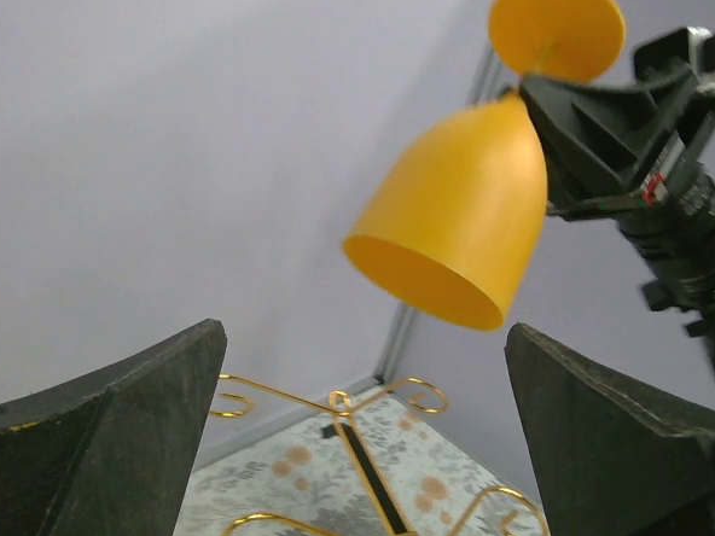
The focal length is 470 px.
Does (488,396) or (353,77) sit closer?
(353,77)

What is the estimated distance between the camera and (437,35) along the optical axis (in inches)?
26.54

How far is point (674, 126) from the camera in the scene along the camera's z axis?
259 millimetres

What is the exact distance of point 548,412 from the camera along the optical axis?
114 mm

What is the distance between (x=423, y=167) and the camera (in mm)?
208

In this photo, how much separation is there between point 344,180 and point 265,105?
0.585 feet

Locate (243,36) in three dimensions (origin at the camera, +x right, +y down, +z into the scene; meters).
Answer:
(-0.112, -0.228, 0.465)

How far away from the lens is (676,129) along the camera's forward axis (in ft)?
0.879

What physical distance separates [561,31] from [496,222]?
0.132 m

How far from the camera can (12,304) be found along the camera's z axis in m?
0.416

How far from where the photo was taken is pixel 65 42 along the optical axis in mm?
364

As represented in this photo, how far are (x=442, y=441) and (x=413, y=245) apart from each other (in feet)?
2.426

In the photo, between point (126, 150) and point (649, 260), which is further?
point (126, 150)

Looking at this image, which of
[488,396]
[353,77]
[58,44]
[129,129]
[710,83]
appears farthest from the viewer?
[488,396]

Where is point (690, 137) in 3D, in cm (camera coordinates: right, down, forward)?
(18.9, -7.4, 25.8)

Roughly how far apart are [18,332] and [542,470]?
1.557ft

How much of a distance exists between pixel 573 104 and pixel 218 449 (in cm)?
66.4

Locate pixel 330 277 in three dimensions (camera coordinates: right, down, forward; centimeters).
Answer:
(-4.2, 1.4, 74.0)

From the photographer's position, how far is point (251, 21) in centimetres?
46.4

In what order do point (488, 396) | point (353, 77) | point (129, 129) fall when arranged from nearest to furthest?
point (129, 129) < point (353, 77) < point (488, 396)

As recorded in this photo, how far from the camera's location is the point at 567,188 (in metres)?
0.267

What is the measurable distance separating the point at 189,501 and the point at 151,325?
0.820 feet

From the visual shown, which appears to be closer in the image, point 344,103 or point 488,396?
point 344,103
